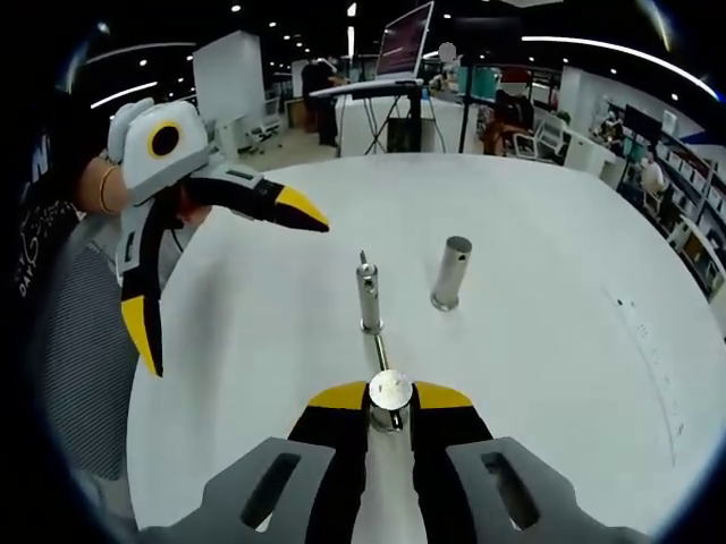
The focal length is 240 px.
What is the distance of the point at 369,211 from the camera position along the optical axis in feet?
1.04

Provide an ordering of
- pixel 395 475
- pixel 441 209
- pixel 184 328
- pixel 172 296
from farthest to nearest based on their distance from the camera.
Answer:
pixel 441 209, pixel 172 296, pixel 184 328, pixel 395 475

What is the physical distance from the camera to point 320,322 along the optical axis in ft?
0.65

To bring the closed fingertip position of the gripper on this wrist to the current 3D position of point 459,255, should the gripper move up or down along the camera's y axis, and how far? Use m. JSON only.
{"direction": "up", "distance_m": 0.077}

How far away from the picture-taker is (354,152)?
1815 millimetres

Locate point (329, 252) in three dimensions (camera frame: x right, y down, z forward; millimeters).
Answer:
(-54, -27, 260)

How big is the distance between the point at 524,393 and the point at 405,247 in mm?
189

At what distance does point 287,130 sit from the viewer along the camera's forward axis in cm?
385.2

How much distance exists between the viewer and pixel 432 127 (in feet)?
5.32

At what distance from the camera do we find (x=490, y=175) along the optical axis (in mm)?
424

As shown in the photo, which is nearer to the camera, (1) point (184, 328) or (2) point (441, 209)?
(1) point (184, 328)

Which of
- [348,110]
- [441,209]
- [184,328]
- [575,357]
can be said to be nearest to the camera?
[575,357]

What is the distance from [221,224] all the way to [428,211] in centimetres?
32.0

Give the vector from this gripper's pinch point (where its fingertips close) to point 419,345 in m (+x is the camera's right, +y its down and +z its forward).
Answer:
(0.028, -0.008, 0.055)

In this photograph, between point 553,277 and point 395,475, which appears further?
point 553,277

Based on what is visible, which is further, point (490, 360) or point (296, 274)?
point (296, 274)

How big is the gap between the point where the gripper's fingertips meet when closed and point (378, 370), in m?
0.04

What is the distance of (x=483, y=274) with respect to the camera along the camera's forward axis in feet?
0.76

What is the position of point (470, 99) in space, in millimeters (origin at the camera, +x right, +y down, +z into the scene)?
(625, -1211, 1213)

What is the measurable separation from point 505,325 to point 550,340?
0.164 ft

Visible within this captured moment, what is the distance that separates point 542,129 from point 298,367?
3945mm

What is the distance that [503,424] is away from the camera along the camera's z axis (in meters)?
0.13

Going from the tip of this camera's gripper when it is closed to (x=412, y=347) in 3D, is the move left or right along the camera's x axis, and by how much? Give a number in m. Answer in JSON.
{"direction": "right", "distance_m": 0.022}

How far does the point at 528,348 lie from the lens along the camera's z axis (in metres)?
0.17

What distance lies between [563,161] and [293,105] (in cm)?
453.1

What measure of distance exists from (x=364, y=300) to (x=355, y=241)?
0.405 ft

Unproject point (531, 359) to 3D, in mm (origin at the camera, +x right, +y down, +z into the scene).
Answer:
(128, 69, 162)
